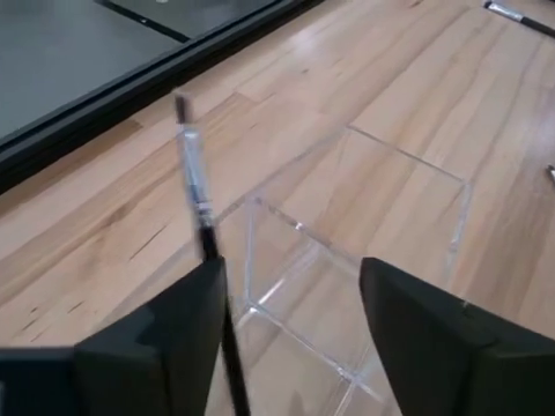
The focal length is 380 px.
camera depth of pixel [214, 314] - 3.5 inches
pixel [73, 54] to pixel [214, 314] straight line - 84.5 inches
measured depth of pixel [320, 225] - 8.7 inches
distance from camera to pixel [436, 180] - 10.0 inches
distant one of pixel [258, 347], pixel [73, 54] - Pixel [73, 54]
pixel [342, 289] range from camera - 7.6 inches
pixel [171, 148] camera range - 9.8 inches
